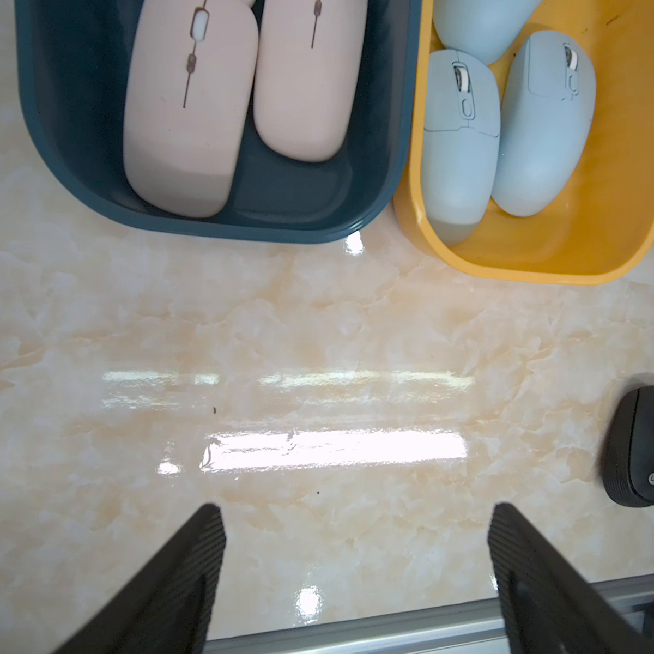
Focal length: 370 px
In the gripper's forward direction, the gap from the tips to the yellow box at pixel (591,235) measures 19 cm.
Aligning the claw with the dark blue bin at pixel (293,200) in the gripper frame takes 4 cm left and 5 cm up.
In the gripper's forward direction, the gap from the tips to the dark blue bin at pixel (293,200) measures 18 cm.
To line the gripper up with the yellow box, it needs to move 16 cm right.
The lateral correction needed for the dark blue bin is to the left.
